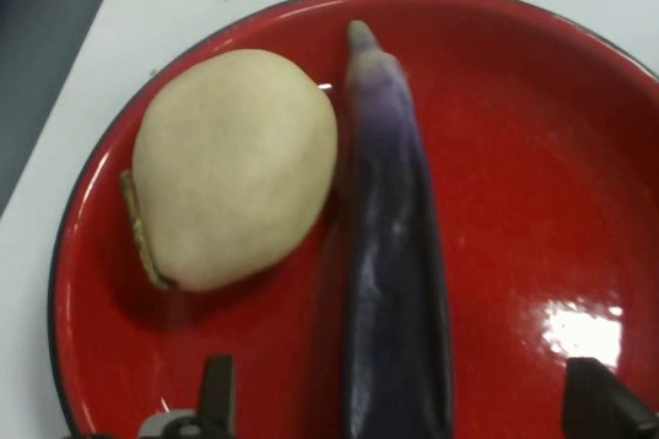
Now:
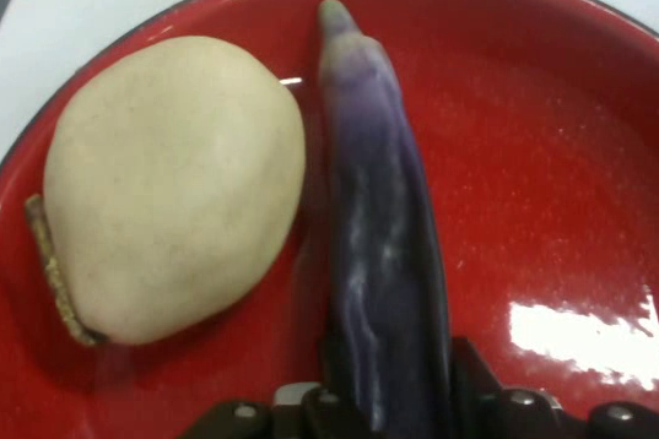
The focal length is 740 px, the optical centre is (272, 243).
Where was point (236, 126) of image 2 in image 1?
[283, 123]
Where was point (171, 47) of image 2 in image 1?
[233, 58]
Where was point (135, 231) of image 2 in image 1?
[203, 200]
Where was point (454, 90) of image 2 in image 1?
[465, 98]
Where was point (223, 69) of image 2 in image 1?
[275, 77]
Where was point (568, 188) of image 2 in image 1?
[555, 182]
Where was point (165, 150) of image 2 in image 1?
[227, 139]
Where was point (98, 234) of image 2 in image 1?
[174, 202]
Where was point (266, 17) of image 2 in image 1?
[311, 34]
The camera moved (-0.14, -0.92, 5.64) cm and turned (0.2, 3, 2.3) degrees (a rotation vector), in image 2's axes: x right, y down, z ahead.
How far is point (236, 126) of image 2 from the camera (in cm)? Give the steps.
In image 1: (283, 123)
Lens distortion: small
Without the rotation = (283, 123) rotated by (-0.2, -3, -2.3) degrees = (239, 126)
Disparity in x = 239 - 236 = 3 px, too small to triangulate
Estimated depth ~ 19.8 cm
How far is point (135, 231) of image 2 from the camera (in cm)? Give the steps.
In image 1: (203, 200)
Lens distortion: small
Without the rotation = (203, 200) rotated by (-0.2, -3, -2.3) degrees = (162, 206)
Disparity in x = 162 - 135 = 27 px
Pixels from centre = 162 - 272 = -110 px
Depth = (focal length * move right - pixels from centre * move ahead) / disparity = (740 * (-0.14) - (-110) * 5.64) / 27 = (-103.6 - (-620.4)) / 27 = 516.8 / 27 = 19.1 cm
